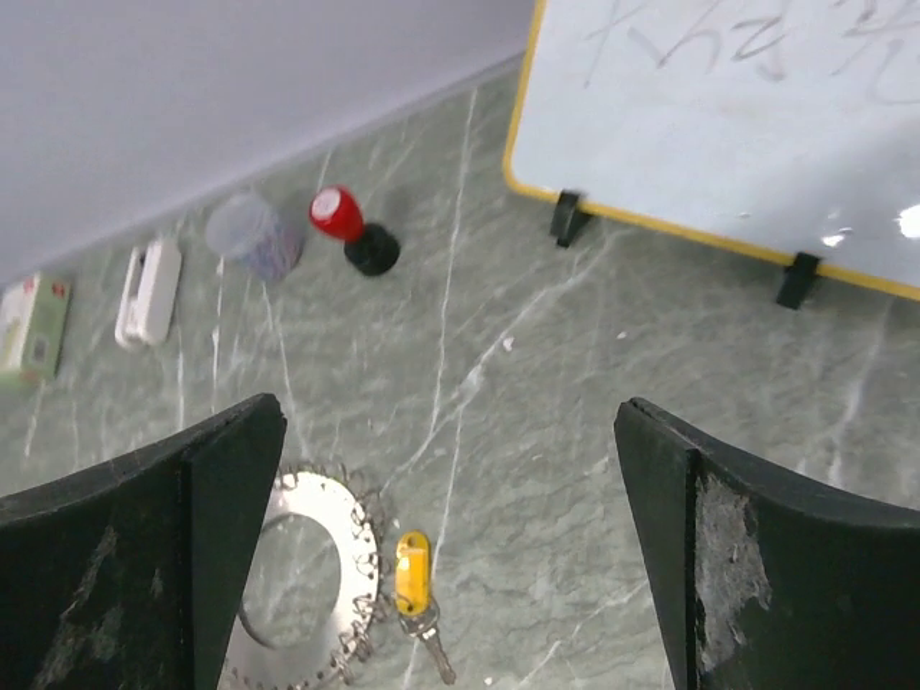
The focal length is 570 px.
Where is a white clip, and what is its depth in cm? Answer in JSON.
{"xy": [148, 295], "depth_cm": 51.4}
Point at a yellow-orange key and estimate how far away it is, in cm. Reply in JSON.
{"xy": [413, 549], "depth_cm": 35.5}
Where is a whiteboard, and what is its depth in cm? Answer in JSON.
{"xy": [742, 125], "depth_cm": 31.9}
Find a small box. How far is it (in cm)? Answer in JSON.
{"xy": [33, 305], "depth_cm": 56.5}
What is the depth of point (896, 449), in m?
0.287
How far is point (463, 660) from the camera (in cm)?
32.3
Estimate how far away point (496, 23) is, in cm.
48.9
